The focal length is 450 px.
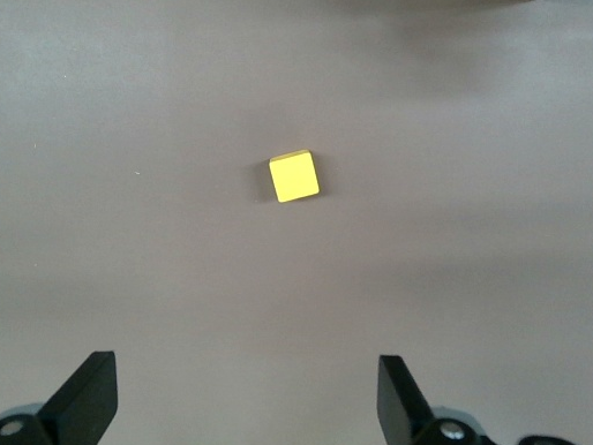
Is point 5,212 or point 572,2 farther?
point 5,212

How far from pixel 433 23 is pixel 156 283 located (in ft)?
1.58

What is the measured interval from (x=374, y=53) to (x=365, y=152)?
12.1 centimetres

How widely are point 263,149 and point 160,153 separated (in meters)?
0.13

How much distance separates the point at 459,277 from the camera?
612 millimetres

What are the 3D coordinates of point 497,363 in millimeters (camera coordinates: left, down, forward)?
(-284, 199, 647)

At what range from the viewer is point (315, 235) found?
0.59m

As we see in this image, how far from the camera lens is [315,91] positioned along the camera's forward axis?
544 millimetres

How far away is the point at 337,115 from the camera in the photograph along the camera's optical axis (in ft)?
1.81

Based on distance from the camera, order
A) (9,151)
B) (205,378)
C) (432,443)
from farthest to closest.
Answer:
1. (205,378)
2. (9,151)
3. (432,443)

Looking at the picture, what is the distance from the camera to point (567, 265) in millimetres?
614

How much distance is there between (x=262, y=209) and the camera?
1.897 ft

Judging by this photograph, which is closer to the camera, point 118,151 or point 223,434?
point 118,151

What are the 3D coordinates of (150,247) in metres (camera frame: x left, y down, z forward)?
(0.193, 0.032, 0.585)

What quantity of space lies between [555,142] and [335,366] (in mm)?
415

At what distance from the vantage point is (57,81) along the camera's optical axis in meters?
0.53

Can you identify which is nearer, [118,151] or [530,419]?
[118,151]

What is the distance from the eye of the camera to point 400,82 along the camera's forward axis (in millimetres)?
545

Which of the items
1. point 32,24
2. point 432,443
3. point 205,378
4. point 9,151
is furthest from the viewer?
point 205,378

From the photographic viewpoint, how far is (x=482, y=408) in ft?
2.18

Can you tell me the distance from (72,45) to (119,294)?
12.74 inches

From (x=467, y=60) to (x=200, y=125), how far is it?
338 millimetres

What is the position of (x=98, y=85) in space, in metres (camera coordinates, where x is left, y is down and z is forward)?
(0.243, -0.168, 0.531)
